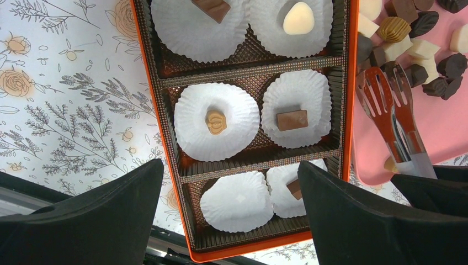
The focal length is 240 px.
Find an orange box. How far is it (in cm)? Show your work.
Location: (250, 69)
Opposite edges: (160, 131), (351, 131)
Span in pixels = 351 - 160 = 191 px
Real span: about 20.3 cm
Distance = focal length * real span / span in pixels = 240 * 20.3 / 191 = 25.5 cm
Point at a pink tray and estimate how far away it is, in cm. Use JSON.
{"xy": [441, 115], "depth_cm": 33.8}
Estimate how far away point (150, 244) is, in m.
0.334
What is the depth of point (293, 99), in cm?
28.1
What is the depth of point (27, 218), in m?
0.059
